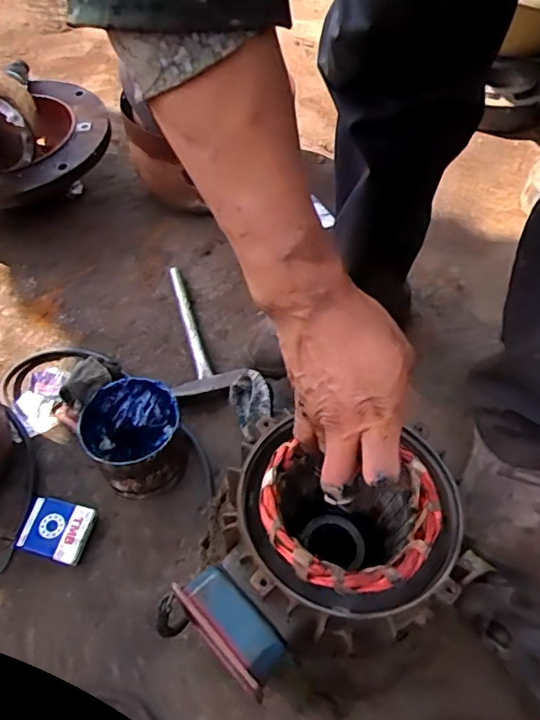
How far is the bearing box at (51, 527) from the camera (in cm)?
65.8
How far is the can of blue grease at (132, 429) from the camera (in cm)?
69.1
